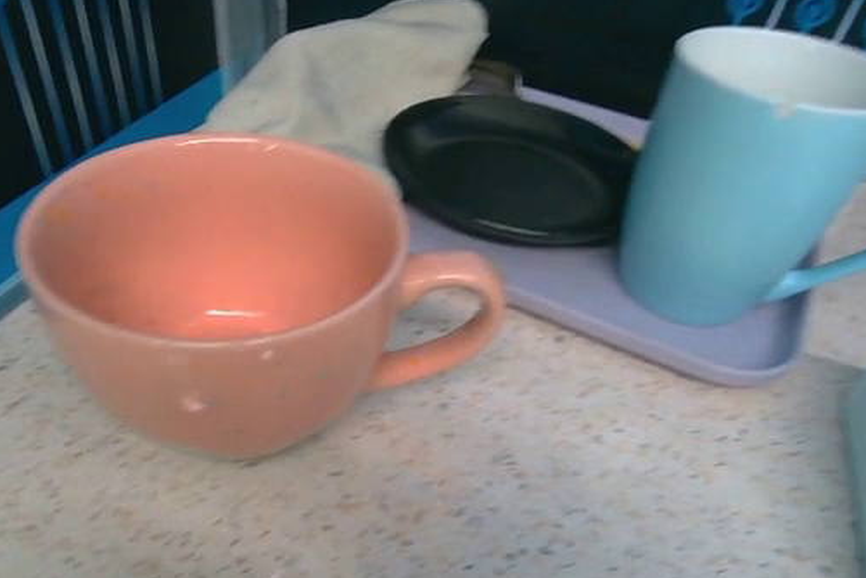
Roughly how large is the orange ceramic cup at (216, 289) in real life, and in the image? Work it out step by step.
Actual size: about 11.2 cm
Edge pixels: (68, 363), (398, 200)
Size in the image = sqrt((398 - 68)^2 + (363 - 200)^2) = 368 px
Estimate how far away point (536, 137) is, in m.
0.385
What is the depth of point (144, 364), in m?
0.176
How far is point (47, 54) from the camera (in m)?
0.356
